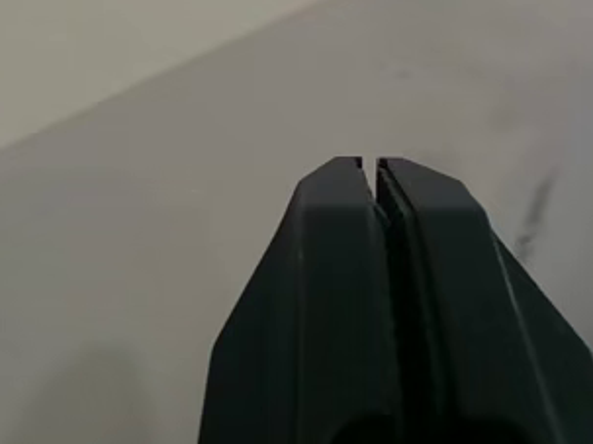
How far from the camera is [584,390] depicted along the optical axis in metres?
0.065

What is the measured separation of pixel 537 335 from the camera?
0.222ft

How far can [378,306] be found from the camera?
2.62 inches

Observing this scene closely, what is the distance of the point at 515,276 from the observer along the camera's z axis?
0.242ft

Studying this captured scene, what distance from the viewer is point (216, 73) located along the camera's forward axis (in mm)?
341

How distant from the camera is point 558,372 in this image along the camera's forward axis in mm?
65

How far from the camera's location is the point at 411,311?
0.227ft

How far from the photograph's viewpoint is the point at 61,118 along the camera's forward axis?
11.47 inches
